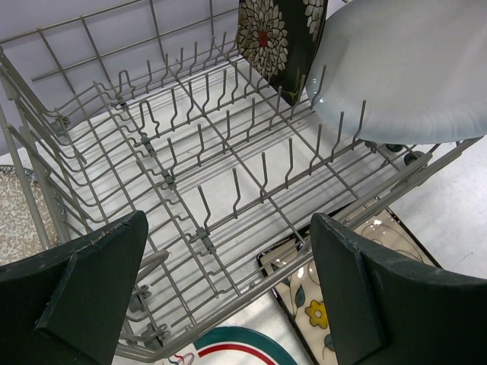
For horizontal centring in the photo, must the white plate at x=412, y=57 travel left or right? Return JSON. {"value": "left"}
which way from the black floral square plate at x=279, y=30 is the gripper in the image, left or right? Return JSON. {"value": "left"}
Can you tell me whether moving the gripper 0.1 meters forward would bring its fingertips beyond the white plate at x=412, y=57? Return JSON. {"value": false}
